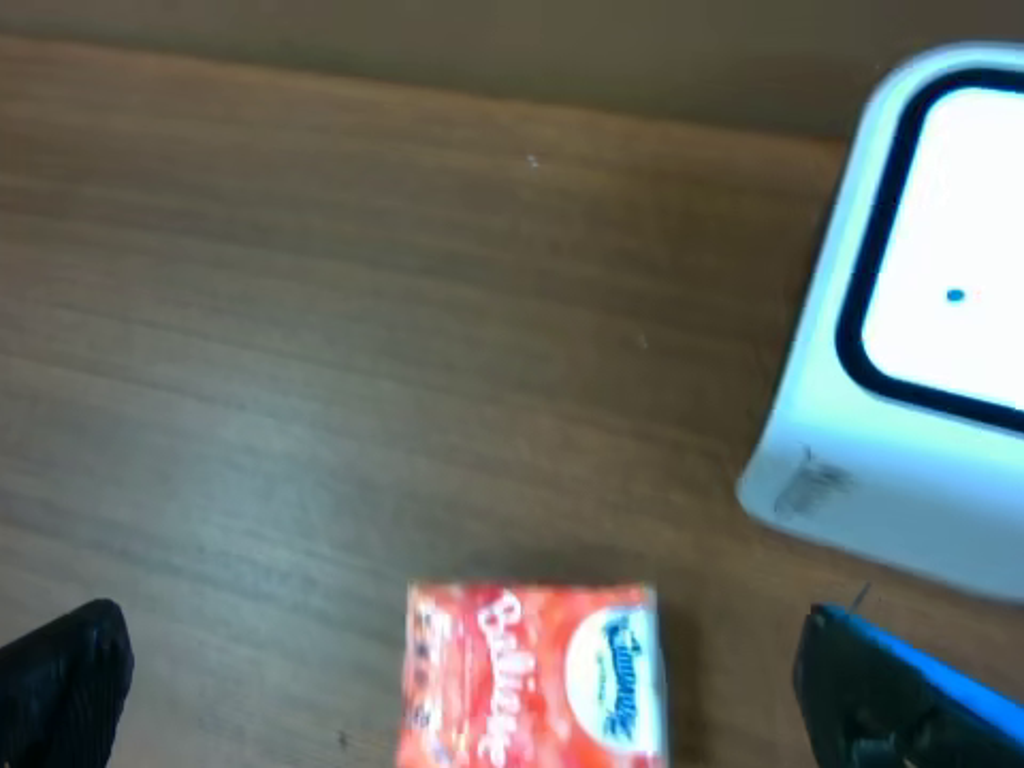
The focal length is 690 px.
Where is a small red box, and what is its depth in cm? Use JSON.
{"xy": [534, 681], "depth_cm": 18.7}
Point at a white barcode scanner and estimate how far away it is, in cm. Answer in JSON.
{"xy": [982, 321], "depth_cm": 16.5}
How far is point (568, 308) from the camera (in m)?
0.267
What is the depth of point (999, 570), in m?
0.186
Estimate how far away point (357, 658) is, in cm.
22.9
